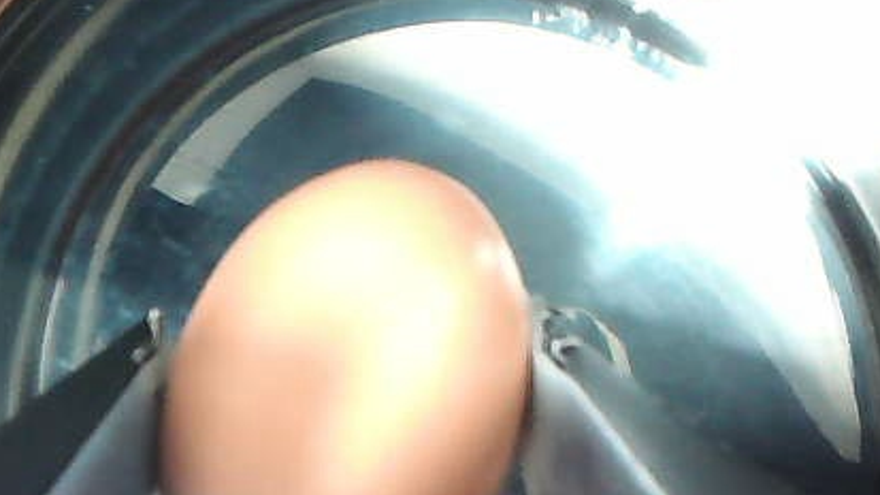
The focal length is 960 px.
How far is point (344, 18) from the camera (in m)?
0.161
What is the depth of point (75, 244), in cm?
16.1
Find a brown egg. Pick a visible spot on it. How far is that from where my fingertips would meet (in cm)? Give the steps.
Where the fingertips would meet: pixel (344, 338), depth ≈ 13.4 cm
Brown egg: pixel (344, 410), depth ≈ 10.2 cm
Ahead = object depth - fingertip depth = 10.2 - 13.4 = -3.2 cm
Right of the fingertips ≈ 0.0 cm
Down from the fingertips ≈ 0.2 cm
Distance = √(ahead² + right² + down²) = √((-3.2)² + 0.0² + 0.2²) = 3.2 cm
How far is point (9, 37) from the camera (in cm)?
14.5
